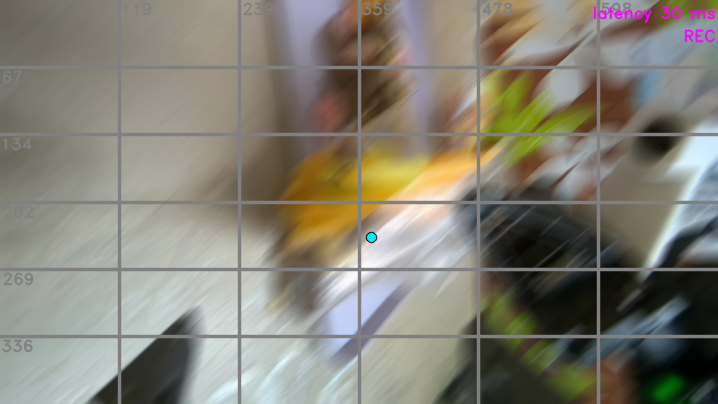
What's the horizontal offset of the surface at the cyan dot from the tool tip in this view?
2.1 cm right
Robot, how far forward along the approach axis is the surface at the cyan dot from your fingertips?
6.9 cm
